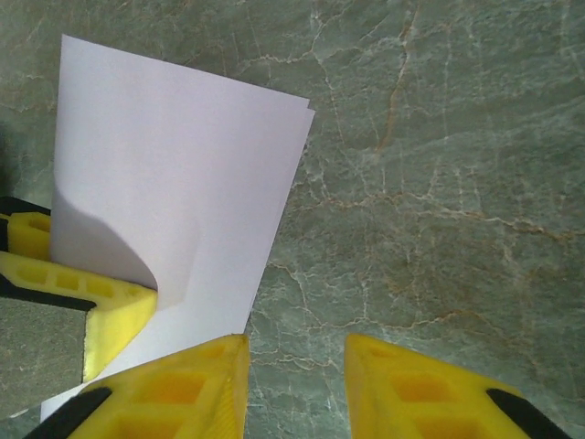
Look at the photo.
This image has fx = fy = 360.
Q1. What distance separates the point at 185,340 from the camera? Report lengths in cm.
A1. The camera is 16.3 cm from the point at 185,340.

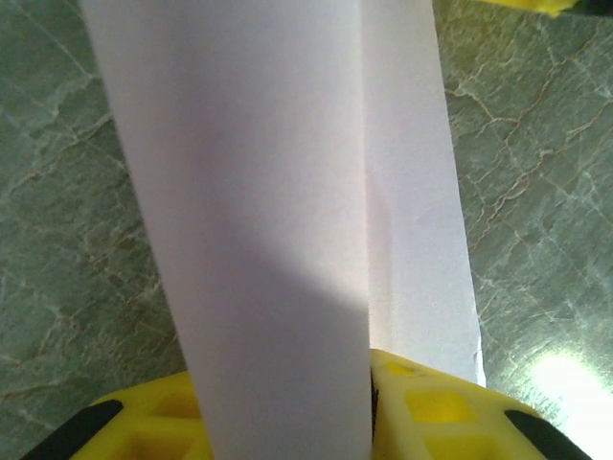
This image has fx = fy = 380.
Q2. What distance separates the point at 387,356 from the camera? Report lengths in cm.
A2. The camera is 8.5 cm from the point at 387,356.

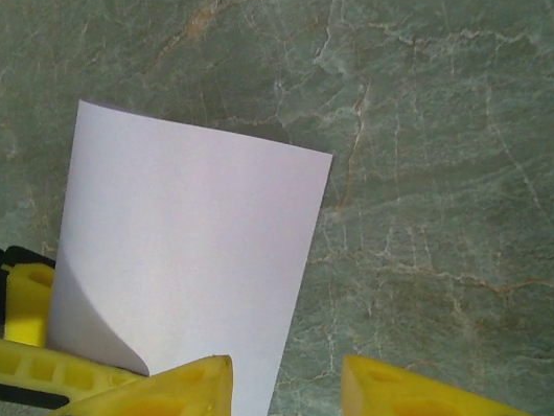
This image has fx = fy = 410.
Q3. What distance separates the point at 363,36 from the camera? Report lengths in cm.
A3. The camera is 13.6 cm from the point at 363,36.

